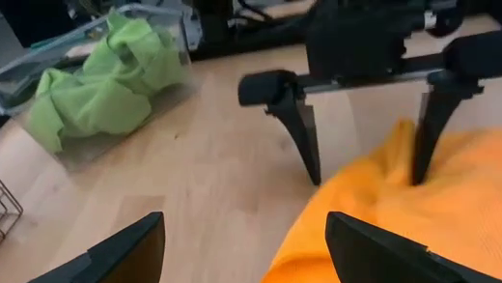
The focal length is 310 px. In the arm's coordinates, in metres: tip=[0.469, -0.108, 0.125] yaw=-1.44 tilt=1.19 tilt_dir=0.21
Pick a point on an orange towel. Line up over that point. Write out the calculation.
Orange towel: pixel (458, 213)
Spot straight below the gripper: below the picture
Gap right in the picture: about 0.128 m
Gap up in the picture: about 0.064 m
Picture right, in the arm's axes = (cos(yaw), sin(yaw)) = (cos(-1.44), sin(-1.44)) = (0.130, -0.991)
Picture up, in the arm's axes = (-sin(yaw), cos(yaw)) = (0.991, 0.130)
Move = gap right * picture right + gap up * picture up = 0.128 * (0.130, -0.991) + 0.064 * (0.991, 0.130) = (0.080, -0.119) m
Target = tip + move = (0.469, -0.108) + (0.080, -0.119) = (0.549, -0.227) m
Distance to move = sqrt(0.080^2 + (-0.119)^2) = 0.143 m
Lined up to begin with (within 0.02 m)? 0.143 >= 0.02, so no
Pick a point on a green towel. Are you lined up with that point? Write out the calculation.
Green towel: pixel (93, 101)
Spot straight below the gripper: below the picture
Gap right in the picture: about -0.170 m
Gap up in the picture: about 0.261 m
Picture right, in the arm's axes = (cos(yaw), sin(yaw)) = (cos(-1.44), sin(-1.44)) = (0.130, -0.991)
Picture up, in the arm's axes = (-sin(yaw), cos(yaw)) = (0.991, 0.130)
Move = gap right * picture right + gap up * picture up = -0.170 * (0.130, -0.991) + 0.261 * (0.991, 0.130) = (0.237, 0.202) m
Target = tip + move = (0.469, -0.108) + (0.237, 0.202) = (0.706, 0.094) m
Distance to move = sqrt(0.237^2 + 0.202^2) = 0.311 m
Lined up (within 0.02 m)? 0.311 >= 0.02, so no
